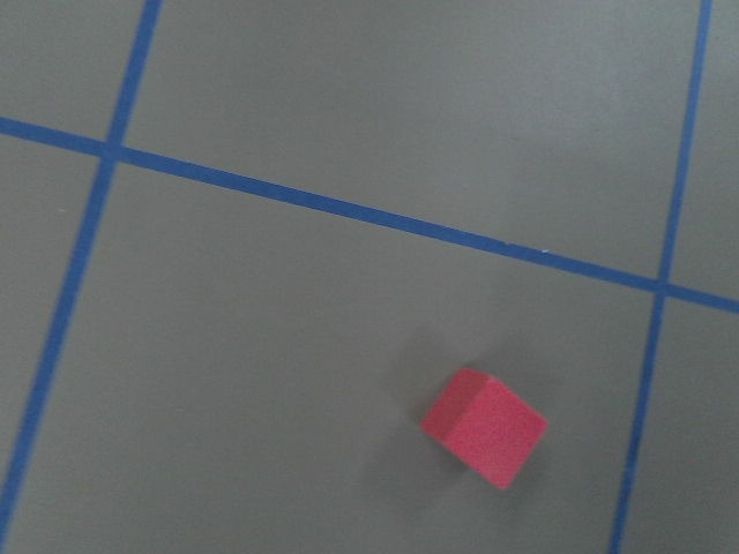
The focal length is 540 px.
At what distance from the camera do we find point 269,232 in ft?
1.154

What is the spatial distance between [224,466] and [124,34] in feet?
0.924

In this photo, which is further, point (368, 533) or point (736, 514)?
point (736, 514)

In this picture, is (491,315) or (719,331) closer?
(491,315)

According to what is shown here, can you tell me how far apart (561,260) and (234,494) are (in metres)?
0.278

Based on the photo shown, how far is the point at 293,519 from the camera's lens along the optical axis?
1.139 ft

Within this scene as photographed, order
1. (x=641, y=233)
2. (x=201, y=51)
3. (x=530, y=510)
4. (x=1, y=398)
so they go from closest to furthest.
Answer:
(x=1, y=398) → (x=201, y=51) → (x=530, y=510) → (x=641, y=233)

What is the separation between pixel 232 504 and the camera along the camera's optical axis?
34.0 cm

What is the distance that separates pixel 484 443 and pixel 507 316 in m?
0.099

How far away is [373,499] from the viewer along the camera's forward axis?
0.359 meters

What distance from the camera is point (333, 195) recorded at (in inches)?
14.25

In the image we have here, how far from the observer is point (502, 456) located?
32.7 centimetres

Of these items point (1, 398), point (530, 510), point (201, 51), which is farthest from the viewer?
point (530, 510)

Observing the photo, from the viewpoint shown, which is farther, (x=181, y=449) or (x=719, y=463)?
(x=719, y=463)

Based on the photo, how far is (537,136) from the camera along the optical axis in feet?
1.299

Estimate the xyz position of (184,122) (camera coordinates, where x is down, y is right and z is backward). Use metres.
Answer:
(-0.100, -0.119, -0.344)

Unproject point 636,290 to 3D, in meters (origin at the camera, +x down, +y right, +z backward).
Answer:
(0.008, 0.204, -0.408)

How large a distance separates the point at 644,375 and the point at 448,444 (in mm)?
186

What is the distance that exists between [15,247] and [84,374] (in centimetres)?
8.6

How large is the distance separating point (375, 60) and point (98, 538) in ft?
1.166

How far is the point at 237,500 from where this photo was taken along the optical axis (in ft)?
1.117

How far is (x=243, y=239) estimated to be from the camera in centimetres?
34.8

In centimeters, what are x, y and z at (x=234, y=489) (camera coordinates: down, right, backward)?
(13.4, -8.5, -34.0)
